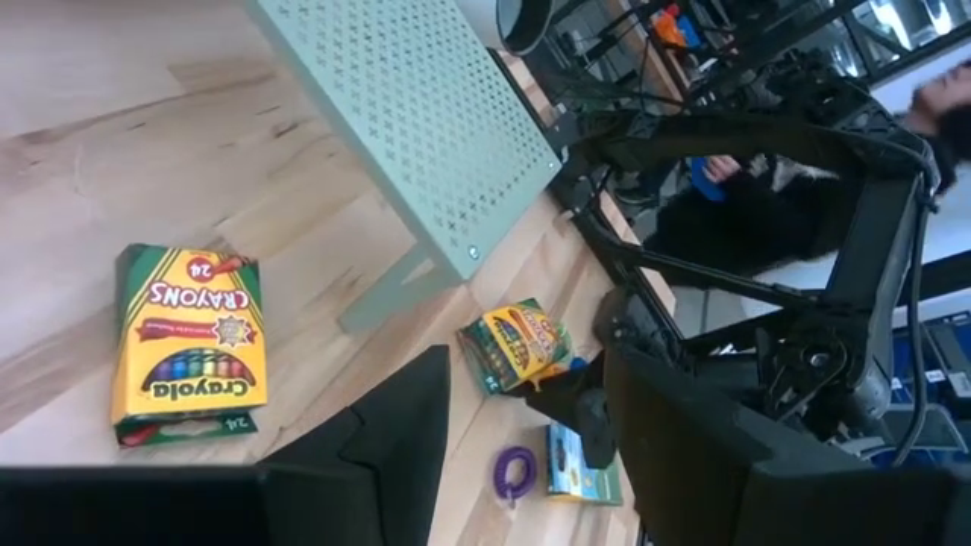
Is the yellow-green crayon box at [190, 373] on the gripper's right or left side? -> left
